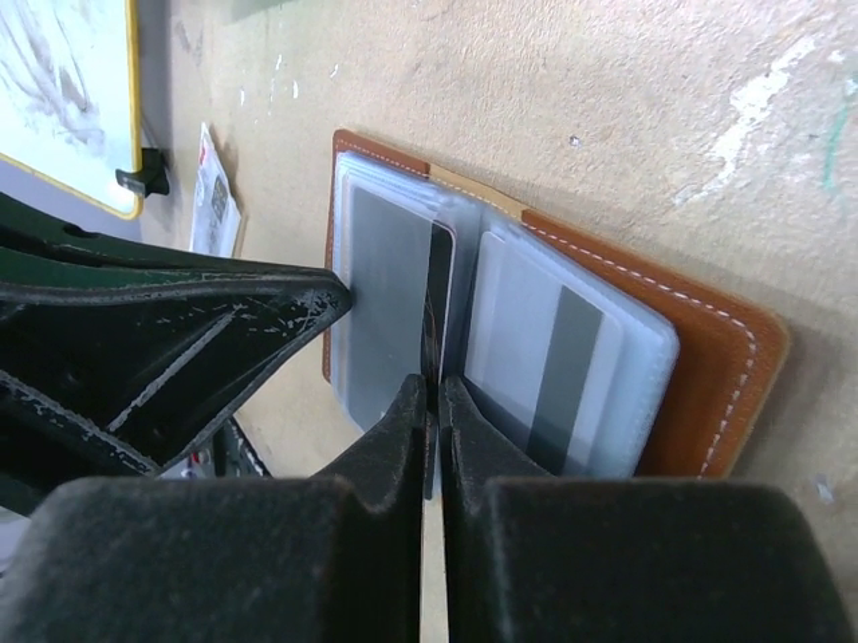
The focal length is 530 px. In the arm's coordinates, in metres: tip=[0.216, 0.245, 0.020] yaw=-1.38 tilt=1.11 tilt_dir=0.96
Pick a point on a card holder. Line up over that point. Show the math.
Card holder: at (733, 344)
Where the gripper would land: (467, 377)
Gap right in the image ≈ 0.078 m
Gap up in the image ≈ 0.025 m
Image right, in the arm's axes = (cos(yaw), sin(yaw)) = (cos(-1.38), sin(-1.38)) = (0.190, -0.982)
Image up, in the arm's axes = (-sin(yaw), cos(yaw)) = (0.982, 0.190)
Move = gap right × image right + gap up × image up = 0.078 × (0.190, -0.982) + 0.025 × (0.982, 0.190) = (0.039, -0.072) m
New position = tip + move = (0.216, 0.245) + (0.039, -0.072) = (0.255, 0.173) m
Length of the move = √(0.039² + (-0.072)²) = 0.082 m
Lined up to begin with (within 0.02 m)? 0.082 ≥ 0.02, so no
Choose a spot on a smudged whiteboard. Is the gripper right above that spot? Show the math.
Smudged whiteboard: at (70, 117)
Where the gripper would land: (467, 377)
Gap right in the image ≈ -0.418 m
Gap up in the image ≈ 0.134 m
Image right, in the arm's axes = (cos(yaw), sin(yaw)) = (cos(-1.38), sin(-1.38)) = (0.190, -0.982)
Image up, in the arm's axes = (-sin(yaw), cos(yaw)) = (0.982, 0.190)
Move = gap right × image right + gap up × image up = -0.418 × (0.190, -0.982) + 0.134 × (0.982, 0.190) = (0.052, 0.436) m
New position = tip + move = (0.216, 0.245) + (0.052, 0.436) = (0.268, 0.681) m
Length of the move = √(0.052² + 0.436²) = 0.439 m
Lined up (within 0.02 m)? 0.439 ≥ 0.02, so no
